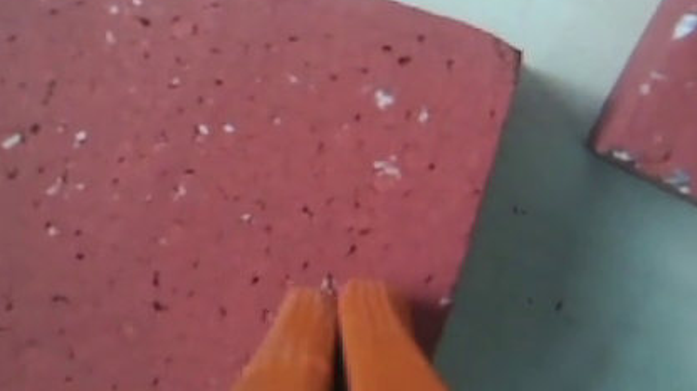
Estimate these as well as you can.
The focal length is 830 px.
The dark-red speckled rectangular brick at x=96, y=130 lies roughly 5.5 centimeters from the fingertips.
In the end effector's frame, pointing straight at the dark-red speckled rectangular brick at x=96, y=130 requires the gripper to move up.
